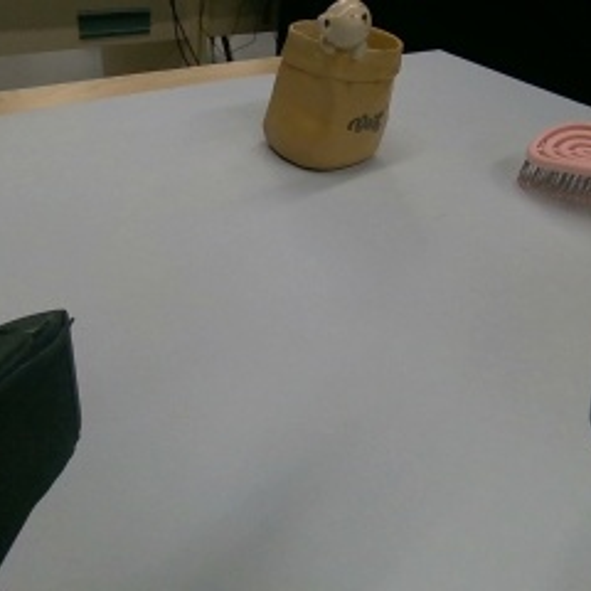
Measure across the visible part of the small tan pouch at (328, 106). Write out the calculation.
Actual span ≈ 7.2 cm
Endpoints: (313, 169), (342, 52)
Span in pixels = √((342 − 313)² + (169 − 52)²) = 121 px
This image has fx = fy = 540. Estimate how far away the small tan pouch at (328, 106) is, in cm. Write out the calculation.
Distance from the camera = focal length × actual span / span in pixels = 540 × 7.2 / 121 = 32.1 cm
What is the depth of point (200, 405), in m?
0.20
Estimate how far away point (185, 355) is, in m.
0.21
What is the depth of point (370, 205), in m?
0.33
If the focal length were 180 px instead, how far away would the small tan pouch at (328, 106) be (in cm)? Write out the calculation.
Distance from the camera = focal length × actual span / span in pixels = 180 × 7.2 / 121 = 10.7 cm
